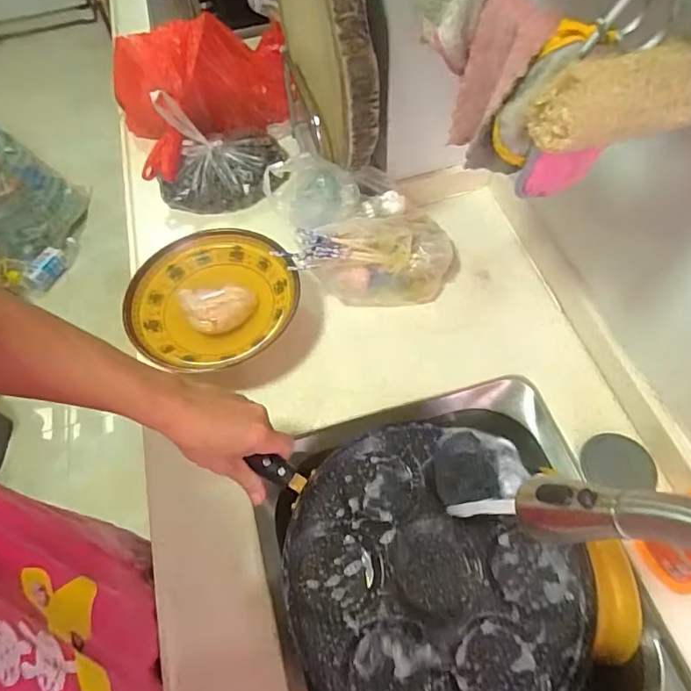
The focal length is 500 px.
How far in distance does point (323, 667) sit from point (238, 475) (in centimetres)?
18.9

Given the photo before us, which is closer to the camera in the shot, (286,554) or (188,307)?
(286,554)

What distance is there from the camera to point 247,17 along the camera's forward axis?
46.11 inches

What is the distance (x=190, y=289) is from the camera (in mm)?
718

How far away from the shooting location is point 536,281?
757mm

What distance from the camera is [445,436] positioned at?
0.579 m

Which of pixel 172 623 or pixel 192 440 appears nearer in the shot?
pixel 192 440

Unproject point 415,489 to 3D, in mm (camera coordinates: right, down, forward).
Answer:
(78, 159, 554)

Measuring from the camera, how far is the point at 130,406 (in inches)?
17.55

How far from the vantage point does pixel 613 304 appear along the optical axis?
2.131ft

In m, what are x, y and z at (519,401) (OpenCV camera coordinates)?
(0.238, 0.077, 0.687)

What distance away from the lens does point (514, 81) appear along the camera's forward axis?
0.399 metres

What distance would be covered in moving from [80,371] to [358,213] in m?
0.422

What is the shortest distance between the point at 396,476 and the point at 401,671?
0.600 ft

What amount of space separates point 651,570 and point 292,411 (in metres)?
0.443

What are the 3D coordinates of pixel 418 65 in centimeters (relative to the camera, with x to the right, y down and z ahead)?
(9.1, -34.9, 62.5)

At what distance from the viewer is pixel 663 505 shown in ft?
0.891

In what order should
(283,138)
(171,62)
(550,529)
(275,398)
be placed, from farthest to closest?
1. (283,138)
2. (171,62)
3. (275,398)
4. (550,529)

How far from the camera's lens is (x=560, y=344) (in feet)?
2.290

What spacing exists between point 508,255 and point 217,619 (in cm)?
63.8

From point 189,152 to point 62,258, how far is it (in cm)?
143.6

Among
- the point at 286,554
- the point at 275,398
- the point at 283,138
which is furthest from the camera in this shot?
the point at 283,138

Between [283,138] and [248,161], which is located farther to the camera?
[283,138]
